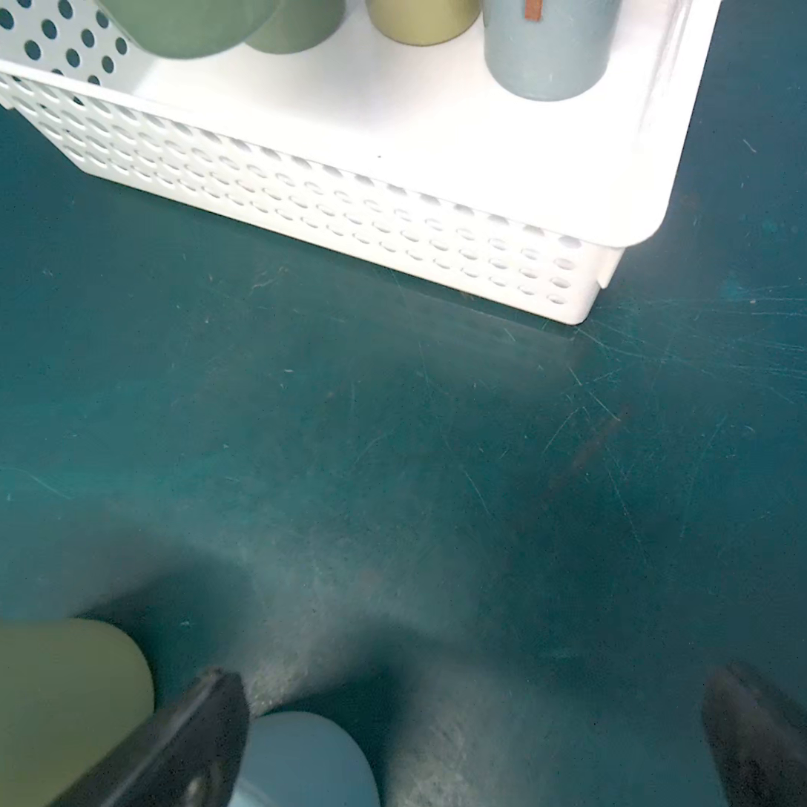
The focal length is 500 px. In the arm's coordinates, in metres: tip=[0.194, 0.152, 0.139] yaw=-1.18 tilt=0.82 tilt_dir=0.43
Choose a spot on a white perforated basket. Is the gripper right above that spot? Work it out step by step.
White perforated basket: pixel (364, 143)
Going straight down, the gripper lands at: (477, 665)
Error right in the picture ≈ -0.070 m
Error up in the picture ≈ 0.273 m
Picture right, in the arm's axes = (cos(yaw), sin(yaw)) = (cos(-1.18), sin(-1.18)) = (0.381, -0.925)
Picture up, in the arm's axes = (-sin(yaw), cos(yaw)) = (0.925, 0.381)
Move = error right × picture right + error up × picture up = -0.070 × (0.381, -0.925) + 0.273 × (0.925, 0.381) = (0.226, 0.169) m
New position = tip + move = (0.194, 0.152) + (0.226, 0.169) = (0.420, 0.321) m
Length of the move = √(0.226² + 0.169²) = 0.282 m
Lined up (within 0.02 m)? 0.282 ≥ 0.02, so no
